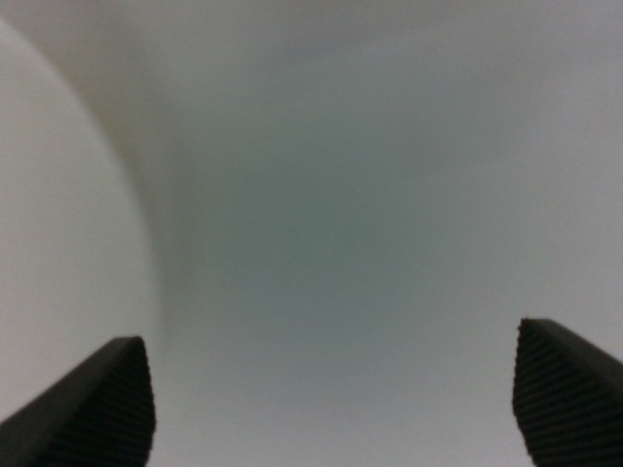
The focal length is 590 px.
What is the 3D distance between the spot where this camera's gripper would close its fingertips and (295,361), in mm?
81

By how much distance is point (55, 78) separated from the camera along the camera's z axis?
7.69 inches

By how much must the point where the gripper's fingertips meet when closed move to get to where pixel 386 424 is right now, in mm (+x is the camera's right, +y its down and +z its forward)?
(18, 31, 77)

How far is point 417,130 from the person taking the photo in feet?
0.581

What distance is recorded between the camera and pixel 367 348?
193 mm

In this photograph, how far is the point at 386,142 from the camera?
18.0cm

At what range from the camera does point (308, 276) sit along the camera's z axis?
0.192 meters

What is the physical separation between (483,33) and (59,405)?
144 millimetres

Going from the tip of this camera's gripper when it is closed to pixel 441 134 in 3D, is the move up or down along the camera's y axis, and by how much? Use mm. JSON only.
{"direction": "up", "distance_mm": 62}

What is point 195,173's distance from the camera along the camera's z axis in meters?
0.190

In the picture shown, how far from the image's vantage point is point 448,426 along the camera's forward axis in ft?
0.629

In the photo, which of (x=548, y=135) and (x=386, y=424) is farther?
(x=386, y=424)

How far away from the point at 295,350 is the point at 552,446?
104 millimetres

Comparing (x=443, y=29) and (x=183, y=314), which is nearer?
(x=443, y=29)

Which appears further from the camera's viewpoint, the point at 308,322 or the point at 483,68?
the point at 308,322

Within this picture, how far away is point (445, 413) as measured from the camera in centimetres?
19.1

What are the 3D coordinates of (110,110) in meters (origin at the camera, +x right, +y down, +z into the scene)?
(-0.067, -0.041, 0.195)

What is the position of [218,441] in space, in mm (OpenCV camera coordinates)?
(-33, 74, 207)

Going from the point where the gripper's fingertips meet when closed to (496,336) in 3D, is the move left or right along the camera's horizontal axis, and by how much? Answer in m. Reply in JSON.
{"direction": "right", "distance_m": 0.051}

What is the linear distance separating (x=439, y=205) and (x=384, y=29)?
0.055 meters

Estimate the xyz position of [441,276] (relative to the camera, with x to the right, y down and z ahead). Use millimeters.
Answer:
(41, 14, 184)

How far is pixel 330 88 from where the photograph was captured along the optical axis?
7.08 inches

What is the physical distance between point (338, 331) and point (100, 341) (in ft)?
0.274

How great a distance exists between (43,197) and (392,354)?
13.0 centimetres

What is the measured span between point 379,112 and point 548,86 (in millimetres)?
48
